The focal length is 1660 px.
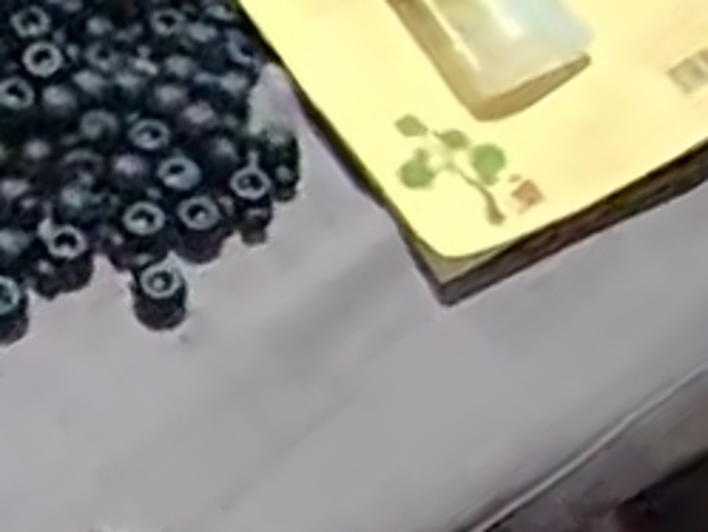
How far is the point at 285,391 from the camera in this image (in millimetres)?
478

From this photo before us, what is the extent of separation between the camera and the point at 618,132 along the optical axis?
1.739ft

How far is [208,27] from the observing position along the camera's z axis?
0.545 meters

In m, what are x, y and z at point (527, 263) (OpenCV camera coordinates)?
(0.052, -0.001, 0.505)

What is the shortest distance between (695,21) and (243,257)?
0.169 metres

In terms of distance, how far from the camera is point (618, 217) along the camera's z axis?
512 mm

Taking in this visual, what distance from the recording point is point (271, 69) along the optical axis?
0.539 meters

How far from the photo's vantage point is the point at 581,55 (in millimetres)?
541

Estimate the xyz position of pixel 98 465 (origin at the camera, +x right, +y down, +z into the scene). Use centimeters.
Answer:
(-7.0, 5.5, 45.8)

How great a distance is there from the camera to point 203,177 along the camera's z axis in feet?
1.674

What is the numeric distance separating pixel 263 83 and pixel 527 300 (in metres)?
0.112

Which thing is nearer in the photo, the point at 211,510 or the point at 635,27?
the point at 211,510

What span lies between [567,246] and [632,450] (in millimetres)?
63

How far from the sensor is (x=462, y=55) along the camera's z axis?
1.753 ft

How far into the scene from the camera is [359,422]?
0.480 m

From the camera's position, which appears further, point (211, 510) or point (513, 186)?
point (513, 186)

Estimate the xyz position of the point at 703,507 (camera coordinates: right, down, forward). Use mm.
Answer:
(172, 119, 847)

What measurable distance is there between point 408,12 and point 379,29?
0.011 meters

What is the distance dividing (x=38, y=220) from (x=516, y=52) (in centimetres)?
16.1

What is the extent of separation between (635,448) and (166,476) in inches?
5.55
